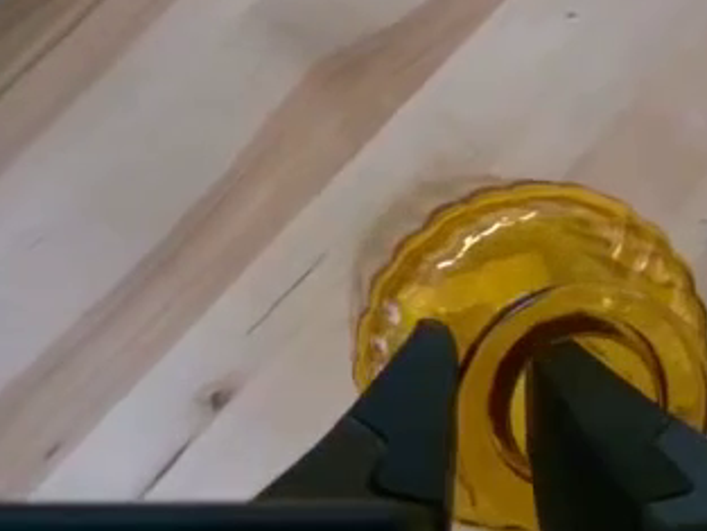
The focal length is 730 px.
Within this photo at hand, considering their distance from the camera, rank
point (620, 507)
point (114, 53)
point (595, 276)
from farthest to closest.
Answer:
point (114, 53) → point (595, 276) → point (620, 507)

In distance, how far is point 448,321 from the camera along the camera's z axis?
4.07 inches

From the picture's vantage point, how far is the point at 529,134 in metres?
0.179

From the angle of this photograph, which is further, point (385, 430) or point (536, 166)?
point (536, 166)

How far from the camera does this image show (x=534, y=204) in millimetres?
113

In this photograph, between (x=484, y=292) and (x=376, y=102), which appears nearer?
(x=484, y=292)

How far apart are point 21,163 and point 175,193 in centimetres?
3.4

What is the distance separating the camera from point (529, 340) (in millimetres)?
95

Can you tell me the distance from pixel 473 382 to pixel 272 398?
97 mm

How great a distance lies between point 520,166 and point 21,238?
119 millimetres

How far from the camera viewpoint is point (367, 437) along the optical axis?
71 mm

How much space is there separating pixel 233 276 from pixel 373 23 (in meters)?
0.069

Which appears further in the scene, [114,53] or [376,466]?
[114,53]

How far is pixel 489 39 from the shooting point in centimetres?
17.5

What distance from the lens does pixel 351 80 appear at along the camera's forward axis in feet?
0.573

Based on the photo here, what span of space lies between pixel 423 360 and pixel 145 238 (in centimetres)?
10.4

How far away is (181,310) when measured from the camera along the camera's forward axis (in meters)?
0.179

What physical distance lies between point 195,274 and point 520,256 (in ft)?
0.311

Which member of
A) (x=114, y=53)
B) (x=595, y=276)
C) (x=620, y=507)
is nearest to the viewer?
(x=620, y=507)

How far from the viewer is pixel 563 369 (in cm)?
8.6

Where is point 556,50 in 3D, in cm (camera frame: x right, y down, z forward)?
(5.1, -5.4, 17.7)

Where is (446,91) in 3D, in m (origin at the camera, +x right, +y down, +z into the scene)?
(0.023, -0.043, 0.176)

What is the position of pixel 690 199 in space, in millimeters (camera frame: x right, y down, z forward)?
(89, -17, 184)
